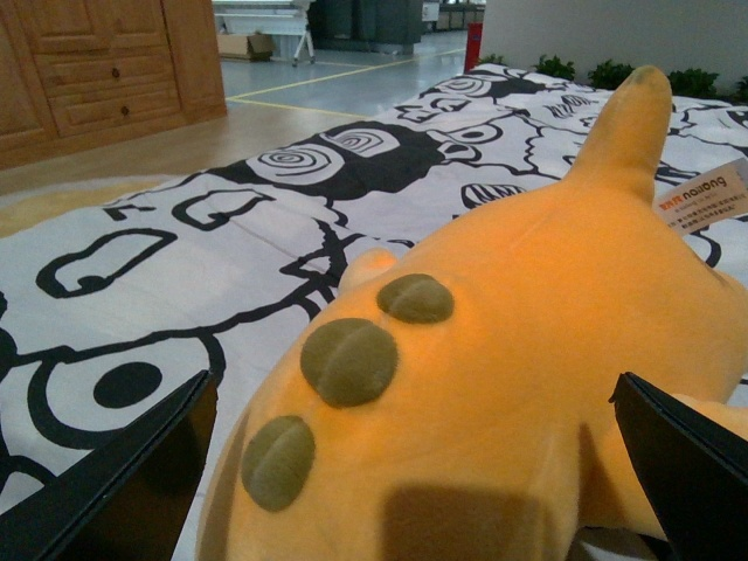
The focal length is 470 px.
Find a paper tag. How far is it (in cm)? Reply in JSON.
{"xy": [713, 198], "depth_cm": 19.1}
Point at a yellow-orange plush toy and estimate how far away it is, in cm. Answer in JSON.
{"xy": [435, 423], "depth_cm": 10.8}
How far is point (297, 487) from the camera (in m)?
0.101
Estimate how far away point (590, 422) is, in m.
0.129
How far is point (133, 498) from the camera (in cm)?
7.2
